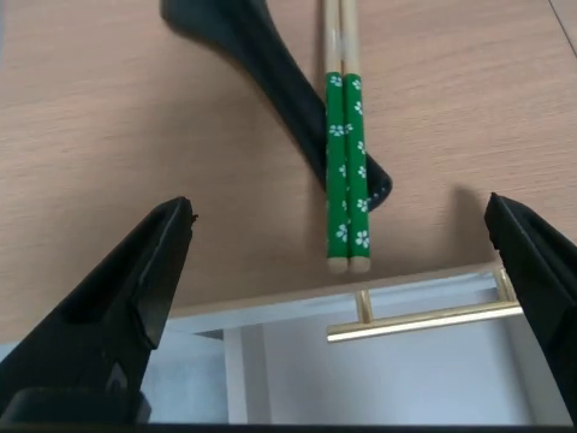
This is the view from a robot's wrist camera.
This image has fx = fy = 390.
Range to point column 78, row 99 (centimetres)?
18.5 cm.
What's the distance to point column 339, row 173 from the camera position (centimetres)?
13.2 cm.
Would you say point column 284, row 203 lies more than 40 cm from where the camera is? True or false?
False.
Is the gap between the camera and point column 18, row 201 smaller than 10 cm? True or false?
False.
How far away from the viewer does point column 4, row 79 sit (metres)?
0.189 m.
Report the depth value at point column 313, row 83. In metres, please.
0.165 m.
